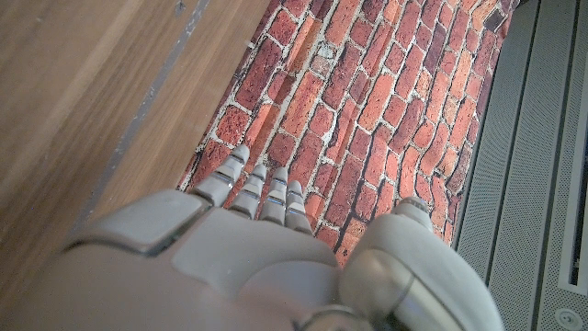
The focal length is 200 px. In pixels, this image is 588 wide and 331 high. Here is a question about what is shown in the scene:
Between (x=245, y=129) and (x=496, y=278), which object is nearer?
(x=245, y=129)

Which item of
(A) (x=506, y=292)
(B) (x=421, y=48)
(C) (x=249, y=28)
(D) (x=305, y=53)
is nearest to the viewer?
(C) (x=249, y=28)

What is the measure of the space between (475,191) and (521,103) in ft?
1.929

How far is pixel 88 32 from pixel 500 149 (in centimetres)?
179.4

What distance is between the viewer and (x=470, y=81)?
0.761 metres

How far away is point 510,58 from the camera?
1456 mm

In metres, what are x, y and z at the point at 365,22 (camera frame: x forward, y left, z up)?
(0.637, -0.211, 0.433)

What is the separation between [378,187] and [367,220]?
0.100 metres

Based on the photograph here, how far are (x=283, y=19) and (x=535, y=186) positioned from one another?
146.0 centimetres

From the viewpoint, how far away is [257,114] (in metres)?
0.529

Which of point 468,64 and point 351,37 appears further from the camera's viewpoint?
point 468,64

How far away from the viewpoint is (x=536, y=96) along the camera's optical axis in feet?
4.048

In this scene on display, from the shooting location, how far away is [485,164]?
4.250 feet

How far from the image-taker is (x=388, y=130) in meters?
0.650

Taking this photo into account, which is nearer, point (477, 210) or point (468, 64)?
point (468, 64)

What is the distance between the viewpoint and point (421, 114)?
68.3cm

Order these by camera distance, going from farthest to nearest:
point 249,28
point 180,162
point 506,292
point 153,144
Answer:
point 506,292 → point 249,28 → point 180,162 → point 153,144

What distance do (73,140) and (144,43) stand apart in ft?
0.300

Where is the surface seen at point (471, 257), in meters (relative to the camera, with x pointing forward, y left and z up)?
(1.154, -0.986, -0.445)

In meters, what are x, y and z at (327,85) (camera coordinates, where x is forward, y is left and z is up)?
(0.587, -0.086, 0.231)

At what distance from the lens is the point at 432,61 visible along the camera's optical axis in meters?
0.710

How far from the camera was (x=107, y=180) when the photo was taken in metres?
0.206

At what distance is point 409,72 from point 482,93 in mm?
352
